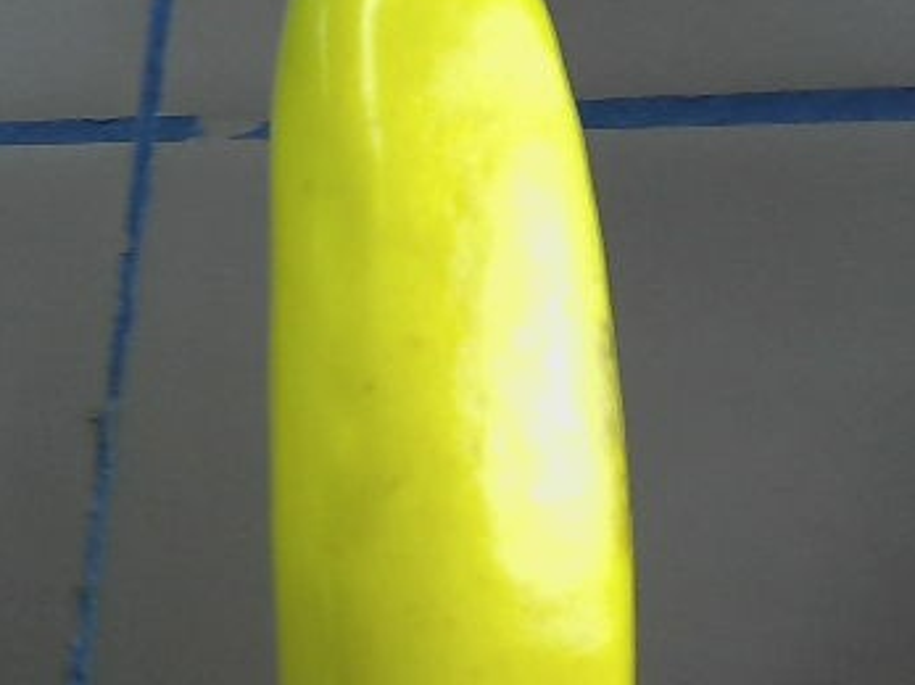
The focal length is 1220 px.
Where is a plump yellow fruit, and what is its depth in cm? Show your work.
Pixel: (449, 483)
Opposite edges: (272, 392), (615, 384)
Apparent size = sqrt((615 - 272)**2 + (392 - 384)**2) = 343 px
Real size ~ 3.3 cm
Depth = focal length * real size / apparent size = 1220 * 3.3 / 343 = 11.7 cm
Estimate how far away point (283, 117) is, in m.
0.13
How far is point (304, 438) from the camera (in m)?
0.12
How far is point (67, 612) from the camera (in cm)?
44.5
